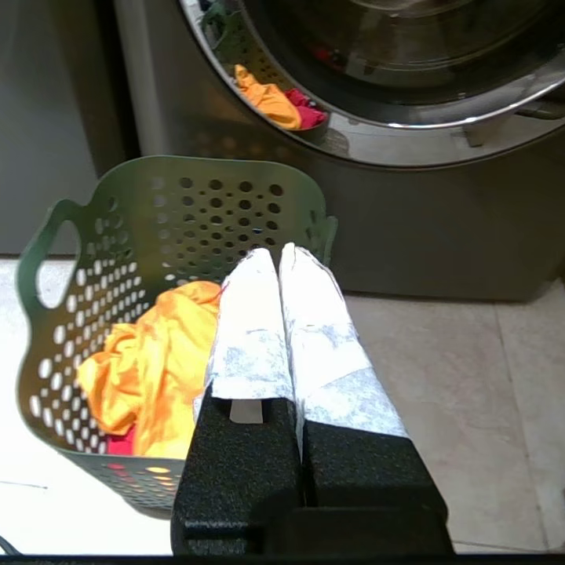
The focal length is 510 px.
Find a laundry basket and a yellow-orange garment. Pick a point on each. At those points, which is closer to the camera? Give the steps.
Laundry basket: pixel (179, 213), depth ≈ 71.0 cm
Yellow-orange garment: pixel (262, 95), depth ≈ 60.6 cm
Depths: 60.6 < 71.0
Closer to the camera: yellow-orange garment
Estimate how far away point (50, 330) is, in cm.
52.0
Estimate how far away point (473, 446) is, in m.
0.735
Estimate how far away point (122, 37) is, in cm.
60.6
